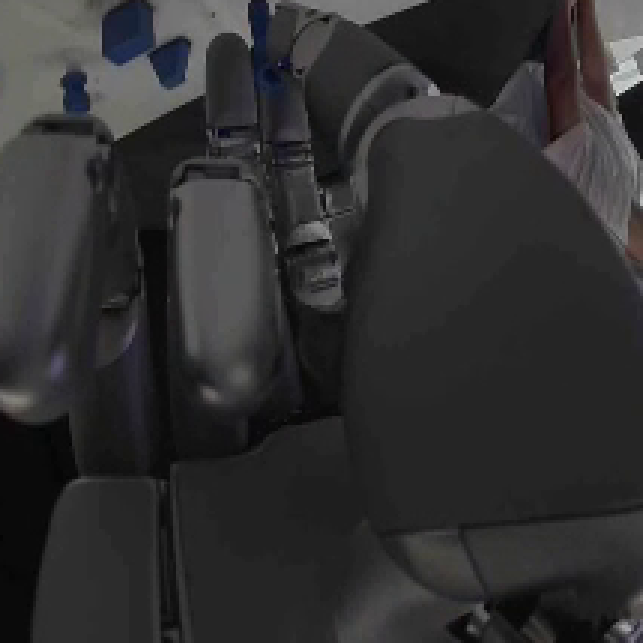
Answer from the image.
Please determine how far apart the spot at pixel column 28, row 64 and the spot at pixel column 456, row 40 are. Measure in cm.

~32.9 cm.

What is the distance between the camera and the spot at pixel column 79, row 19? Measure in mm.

~144 mm.

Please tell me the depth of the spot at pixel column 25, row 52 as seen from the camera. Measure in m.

~0.151 m.

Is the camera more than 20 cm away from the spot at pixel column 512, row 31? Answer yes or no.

Yes.

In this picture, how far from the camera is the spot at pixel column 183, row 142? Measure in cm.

~34.0 cm.

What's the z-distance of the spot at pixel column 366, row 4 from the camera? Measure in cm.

~20.8 cm.

